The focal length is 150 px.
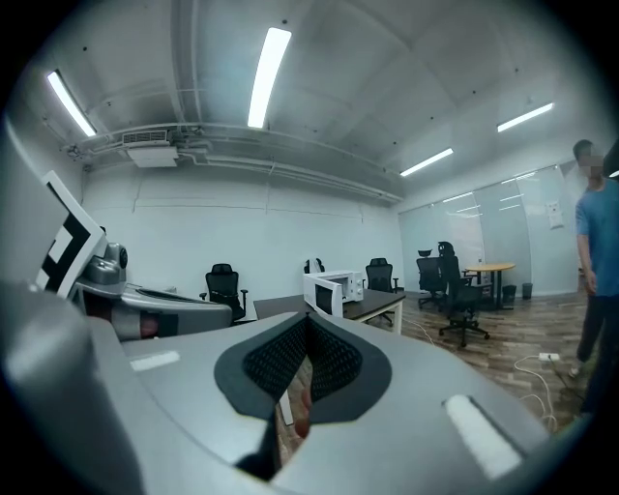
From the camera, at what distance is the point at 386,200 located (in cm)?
431.6

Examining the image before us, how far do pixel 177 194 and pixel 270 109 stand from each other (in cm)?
229.9

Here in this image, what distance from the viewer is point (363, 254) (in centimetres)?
355.8

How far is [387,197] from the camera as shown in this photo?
370.9cm

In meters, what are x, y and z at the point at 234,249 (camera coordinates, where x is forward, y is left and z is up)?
(2.426, 1.328, -0.118)

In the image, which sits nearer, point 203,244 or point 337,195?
point 203,244

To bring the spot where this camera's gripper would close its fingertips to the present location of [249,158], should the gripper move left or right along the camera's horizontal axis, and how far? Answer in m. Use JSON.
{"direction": "left", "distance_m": 0.981}

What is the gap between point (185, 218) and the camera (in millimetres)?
2116

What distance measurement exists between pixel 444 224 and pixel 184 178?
5.810 meters

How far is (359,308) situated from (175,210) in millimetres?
3146

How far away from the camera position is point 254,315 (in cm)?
243.0

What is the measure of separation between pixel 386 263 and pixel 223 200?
330.8cm

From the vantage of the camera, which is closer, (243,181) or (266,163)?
(266,163)

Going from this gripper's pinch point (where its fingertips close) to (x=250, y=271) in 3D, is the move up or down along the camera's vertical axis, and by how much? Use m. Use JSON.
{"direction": "down", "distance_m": 0.448}

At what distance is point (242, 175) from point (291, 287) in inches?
95.50

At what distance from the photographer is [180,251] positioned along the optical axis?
6.656 feet

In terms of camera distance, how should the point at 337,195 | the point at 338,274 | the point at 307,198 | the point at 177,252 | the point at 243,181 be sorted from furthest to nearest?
the point at 337,195 → the point at 307,198 → the point at 243,181 → the point at 177,252 → the point at 338,274

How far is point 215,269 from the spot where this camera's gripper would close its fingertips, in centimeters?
251.4

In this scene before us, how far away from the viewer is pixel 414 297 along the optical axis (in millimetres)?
3097

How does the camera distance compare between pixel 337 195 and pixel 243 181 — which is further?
pixel 337 195

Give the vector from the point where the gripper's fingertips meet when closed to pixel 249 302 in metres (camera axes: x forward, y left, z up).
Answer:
(2.314, 1.080, -1.007)

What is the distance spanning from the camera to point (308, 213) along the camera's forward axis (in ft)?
10.185

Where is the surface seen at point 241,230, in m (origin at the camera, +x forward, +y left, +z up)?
(2.513, 1.239, 0.230)

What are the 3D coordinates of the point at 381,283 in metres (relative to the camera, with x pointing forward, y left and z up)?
(2.530, -1.346, -0.760)

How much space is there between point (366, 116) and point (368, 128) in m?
0.325

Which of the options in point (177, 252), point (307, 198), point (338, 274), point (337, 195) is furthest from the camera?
point (337, 195)

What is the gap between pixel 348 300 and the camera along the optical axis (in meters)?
1.168
